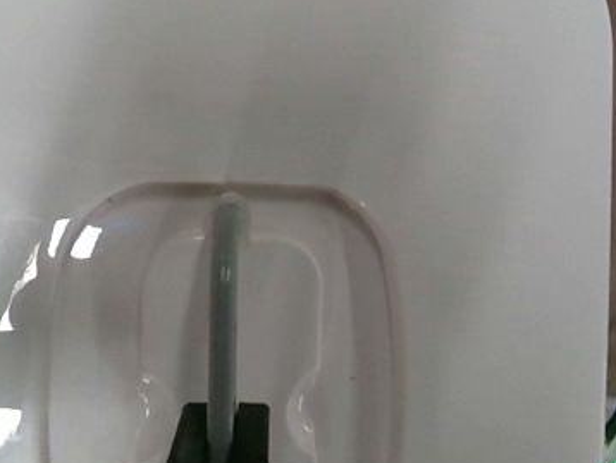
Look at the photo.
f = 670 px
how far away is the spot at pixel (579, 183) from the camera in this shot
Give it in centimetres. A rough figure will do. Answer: approx. 20 cm
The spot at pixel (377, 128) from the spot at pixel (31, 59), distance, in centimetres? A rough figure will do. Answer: approx. 10 cm
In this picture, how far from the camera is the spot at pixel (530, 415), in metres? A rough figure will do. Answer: approx. 0.20 m
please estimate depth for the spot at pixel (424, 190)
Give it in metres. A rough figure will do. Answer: approx. 0.20 m
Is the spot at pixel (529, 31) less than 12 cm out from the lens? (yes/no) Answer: no
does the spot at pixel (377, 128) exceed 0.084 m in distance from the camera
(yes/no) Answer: yes
